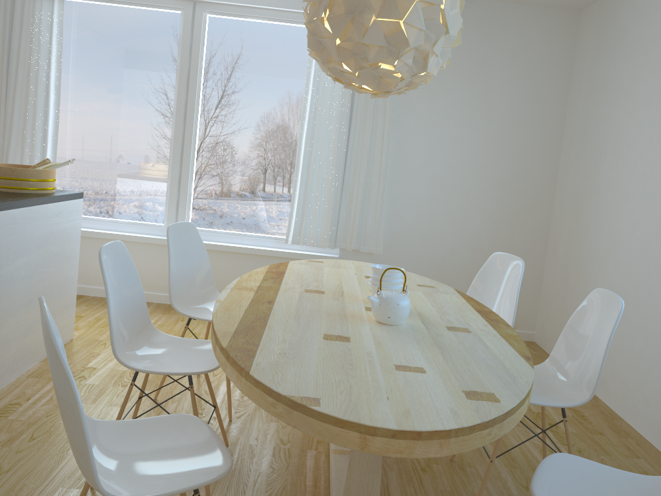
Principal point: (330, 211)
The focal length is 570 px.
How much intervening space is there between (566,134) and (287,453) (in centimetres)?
335

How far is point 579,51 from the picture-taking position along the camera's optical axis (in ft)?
14.7

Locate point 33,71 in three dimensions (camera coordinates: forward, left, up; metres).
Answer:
(4.46, 2.32, 1.10)

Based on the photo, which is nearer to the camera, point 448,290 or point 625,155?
point 448,290

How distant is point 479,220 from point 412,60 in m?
2.80

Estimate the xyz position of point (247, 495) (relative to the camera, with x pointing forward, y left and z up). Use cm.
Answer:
(221, 32, -109)

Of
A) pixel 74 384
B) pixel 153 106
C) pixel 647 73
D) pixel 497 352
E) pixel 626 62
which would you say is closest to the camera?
pixel 74 384

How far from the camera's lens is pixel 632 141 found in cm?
357

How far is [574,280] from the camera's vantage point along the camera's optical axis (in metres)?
4.15

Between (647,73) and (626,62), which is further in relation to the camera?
(626,62)

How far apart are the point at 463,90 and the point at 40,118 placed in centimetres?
337

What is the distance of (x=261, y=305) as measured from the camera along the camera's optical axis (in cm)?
223

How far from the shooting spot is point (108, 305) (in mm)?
2107

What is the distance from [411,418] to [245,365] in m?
0.49

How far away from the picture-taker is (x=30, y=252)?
302 centimetres

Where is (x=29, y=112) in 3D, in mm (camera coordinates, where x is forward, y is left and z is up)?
(4474, 2358, 777)

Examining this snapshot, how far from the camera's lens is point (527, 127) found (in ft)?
15.1

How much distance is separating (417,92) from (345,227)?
48.3 inches

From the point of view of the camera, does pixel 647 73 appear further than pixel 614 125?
No

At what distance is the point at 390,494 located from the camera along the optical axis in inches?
91.2

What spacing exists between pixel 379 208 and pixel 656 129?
2010 mm

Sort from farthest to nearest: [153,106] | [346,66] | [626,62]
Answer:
1. [153,106]
2. [626,62]
3. [346,66]

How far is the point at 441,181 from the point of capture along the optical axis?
465 centimetres
